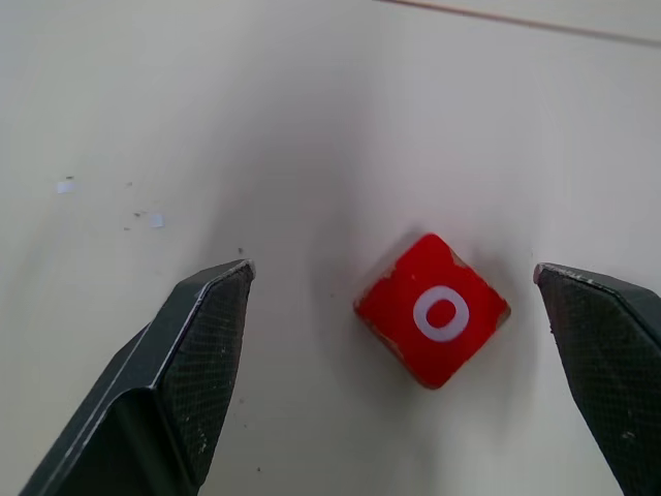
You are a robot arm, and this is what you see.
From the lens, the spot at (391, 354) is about 105 millimetres away.
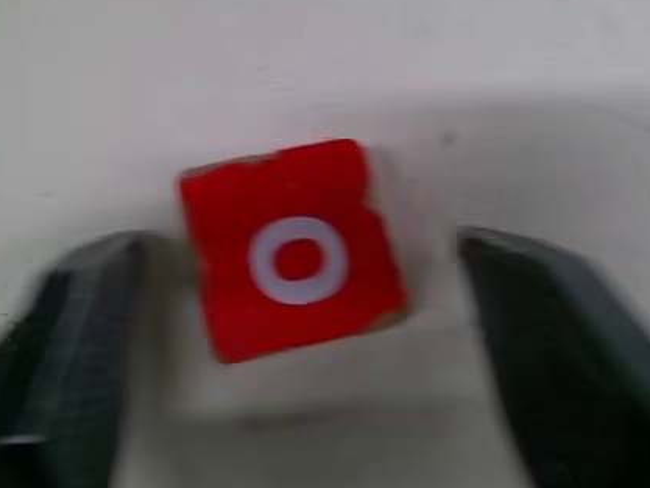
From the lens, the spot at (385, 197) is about 108 millimetres away.
